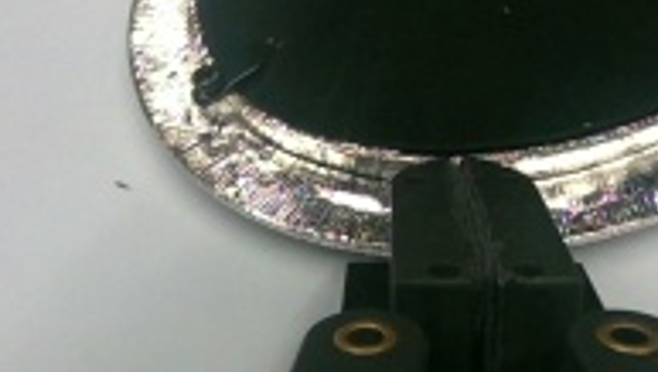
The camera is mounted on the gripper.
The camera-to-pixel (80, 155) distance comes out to 0.132 meters.
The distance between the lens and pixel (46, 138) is 0.135 meters.
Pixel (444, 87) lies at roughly 0.113 meters from the camera.
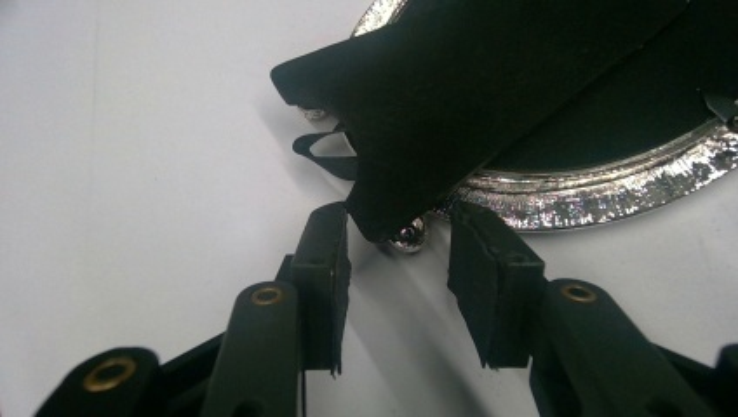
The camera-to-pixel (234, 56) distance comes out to 0.149 meters.
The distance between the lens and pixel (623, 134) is 0.111 meters.
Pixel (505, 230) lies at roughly 0.079 meters from the camera.
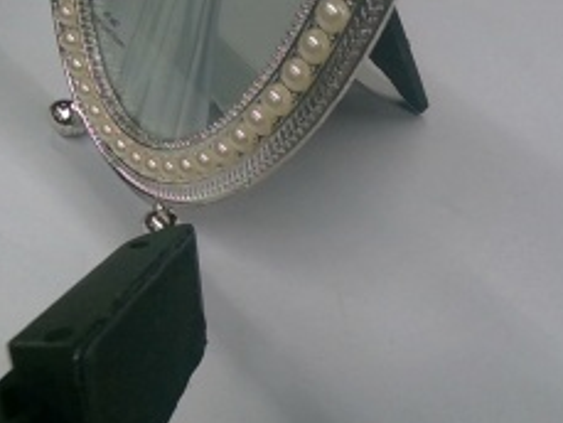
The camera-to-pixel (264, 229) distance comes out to 0.180 meters.
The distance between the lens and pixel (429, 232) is 0.185 meters.
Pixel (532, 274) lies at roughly 0.178 meters from the camera.
